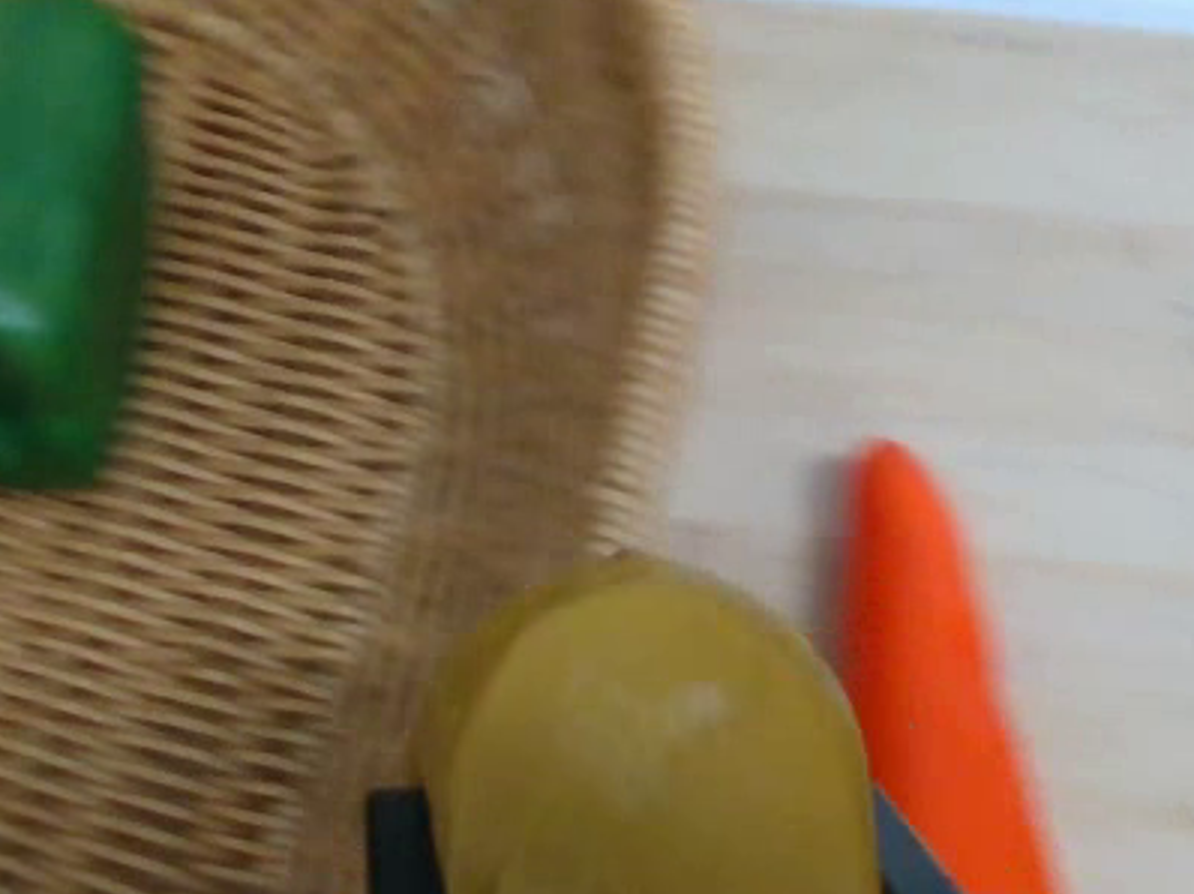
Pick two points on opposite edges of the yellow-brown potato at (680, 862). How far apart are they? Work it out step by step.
True span ≈ 3.8 cm
Opposite edges: (445, 886), (875, 843)
Span in the image = √((875 - 445)² + (886 - 843)²) = 432 px
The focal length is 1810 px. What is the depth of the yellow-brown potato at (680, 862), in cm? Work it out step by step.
Depth = focal length · true span / span in the image = 1810 · 3.8 / 432 = 15.9 cm
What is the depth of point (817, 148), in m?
0.371
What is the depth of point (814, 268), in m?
0.361
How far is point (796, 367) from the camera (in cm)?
35.4
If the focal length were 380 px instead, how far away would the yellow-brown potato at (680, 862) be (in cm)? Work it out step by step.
Depth = focal length · true span / span in the image = 380 · 3.8 / 432 = 3.3 cm
